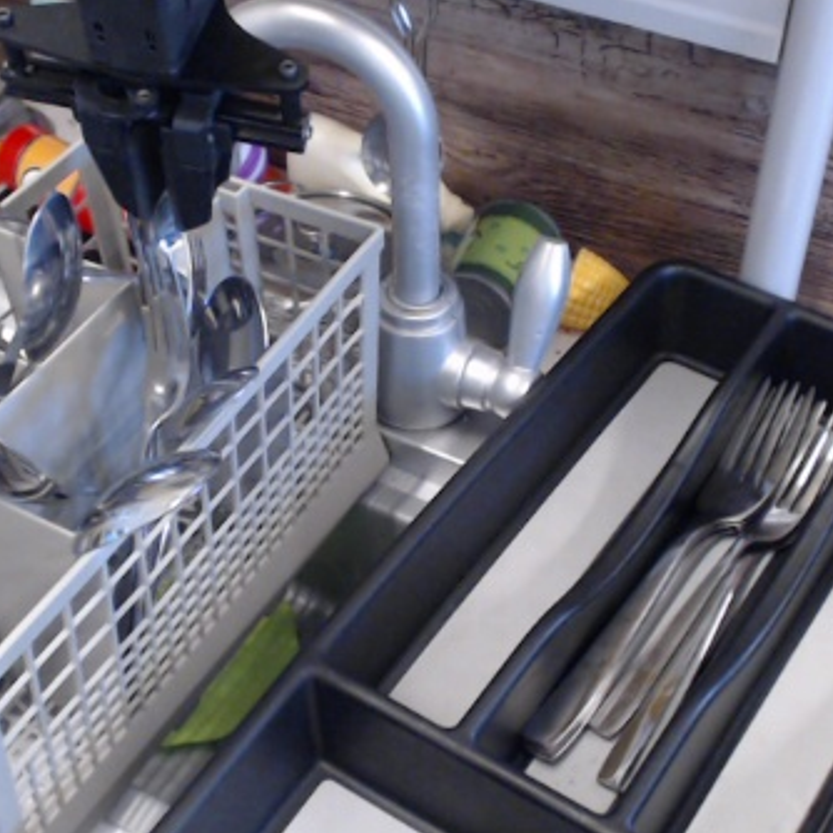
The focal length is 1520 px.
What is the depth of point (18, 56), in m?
0.479
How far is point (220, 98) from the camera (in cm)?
47.4
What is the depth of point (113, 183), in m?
0.502
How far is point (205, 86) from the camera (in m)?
0.458
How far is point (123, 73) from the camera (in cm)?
45.9
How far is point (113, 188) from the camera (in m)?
0.504
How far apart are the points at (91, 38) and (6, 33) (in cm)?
3.4
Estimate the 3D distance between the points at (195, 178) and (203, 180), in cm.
0.3
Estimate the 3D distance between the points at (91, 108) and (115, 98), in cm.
0.9
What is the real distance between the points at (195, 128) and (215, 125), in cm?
0.8
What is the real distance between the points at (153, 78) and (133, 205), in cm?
6.3
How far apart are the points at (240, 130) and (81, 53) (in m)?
0.053
